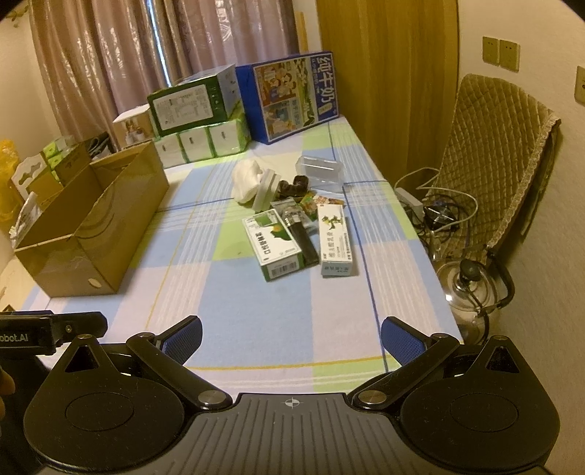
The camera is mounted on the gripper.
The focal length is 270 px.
Q1. Depth-wise, which is further back, the quilted chair at (501, 154) or the kettle at (472, 292)?
A1. The quilted chair.

Q2. Is the white cloth at (247, 179) out past 20 cm from the camera?
A2. Yes.

Q3. Between the green box at (274, 247) and the white block at (266, 194), what's closest to the camera?
A3. The green box.

Q4. Could you check which is nearer to the camera, the black bar at (302, 238) or the spot at (88, 346)?
A4. The spot at (88, 346).

Q5. Range to the white box at (335, 239)?
A5. 36.5 cm.

Q6. At what distance from the camera does the spot at (438, 310) appear?
A6. 29.2 cm.

Q7. depth of the spot at (491, 215)
A7. 63.9 cm.

